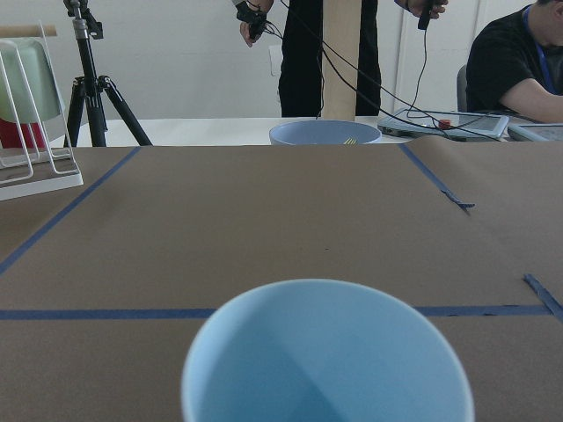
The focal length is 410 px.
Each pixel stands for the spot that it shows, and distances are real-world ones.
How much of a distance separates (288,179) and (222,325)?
0.336 m

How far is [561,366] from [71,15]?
0.844 meters

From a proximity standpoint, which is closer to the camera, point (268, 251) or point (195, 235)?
point (268, 251)

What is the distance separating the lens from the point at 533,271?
1.015 feet

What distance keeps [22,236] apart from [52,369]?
18.9cm

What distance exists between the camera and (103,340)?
0.816 ft

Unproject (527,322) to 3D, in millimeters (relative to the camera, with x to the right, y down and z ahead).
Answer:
(155, 69, 258)

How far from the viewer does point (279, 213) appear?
1.344 feet

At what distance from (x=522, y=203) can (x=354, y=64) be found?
82.7 centimetres

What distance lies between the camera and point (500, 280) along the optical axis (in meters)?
0.298

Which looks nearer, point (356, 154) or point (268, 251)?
point (268, 251)

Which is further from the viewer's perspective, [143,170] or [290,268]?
[143,170]

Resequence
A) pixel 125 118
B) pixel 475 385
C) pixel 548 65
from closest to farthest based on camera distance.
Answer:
pixel 475 385 → pixel 125 118 → pixel 548 65

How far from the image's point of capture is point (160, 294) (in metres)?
0.290

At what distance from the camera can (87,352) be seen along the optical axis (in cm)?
24.0

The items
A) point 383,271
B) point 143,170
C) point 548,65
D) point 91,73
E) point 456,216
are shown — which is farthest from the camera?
point 548,65

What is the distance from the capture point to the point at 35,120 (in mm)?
474

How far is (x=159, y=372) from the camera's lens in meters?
0.226

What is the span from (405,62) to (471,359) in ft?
7.908

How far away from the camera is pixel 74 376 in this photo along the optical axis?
8.80 inches

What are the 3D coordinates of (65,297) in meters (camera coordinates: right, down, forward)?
(-0.153, 0.059, 0.288)

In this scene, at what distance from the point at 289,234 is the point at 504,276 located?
173 mm

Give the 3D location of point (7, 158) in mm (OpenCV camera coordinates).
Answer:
(-360, -72, 534)
